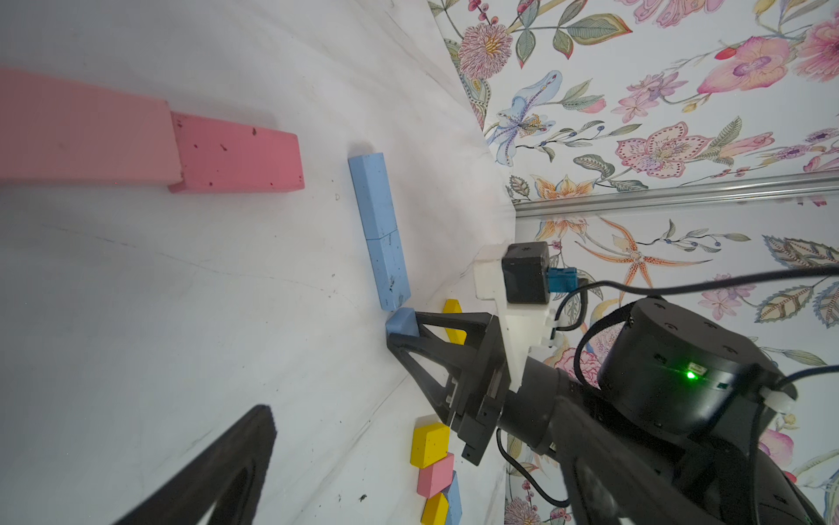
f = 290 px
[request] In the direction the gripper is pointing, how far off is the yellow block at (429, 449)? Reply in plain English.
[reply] The along-axis distance from the fingertips to the yellow block at (429, 449) works out to 119 mm.
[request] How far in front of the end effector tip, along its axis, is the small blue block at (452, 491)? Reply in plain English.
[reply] Measured along the approach axis, the fingertips are short of the small blue block at (452, 491) by 128 mm.
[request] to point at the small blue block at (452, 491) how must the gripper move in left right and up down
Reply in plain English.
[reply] The end effector points straight at the small blue block at (452, 491) after shifting 43 mm to the right and 295 mm down.
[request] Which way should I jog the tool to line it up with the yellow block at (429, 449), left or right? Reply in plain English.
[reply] In this image, the yellow block at (429, 449) sits on the gripper's right.
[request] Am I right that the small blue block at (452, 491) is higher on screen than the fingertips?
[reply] No.
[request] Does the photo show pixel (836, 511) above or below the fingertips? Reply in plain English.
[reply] In the photo, pixel (836, 511) is below the fingertips.
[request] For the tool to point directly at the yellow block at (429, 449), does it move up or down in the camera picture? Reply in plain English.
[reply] Seen from the hand camera, aiming at the yellow block at (429, 449) calls for a shift down.
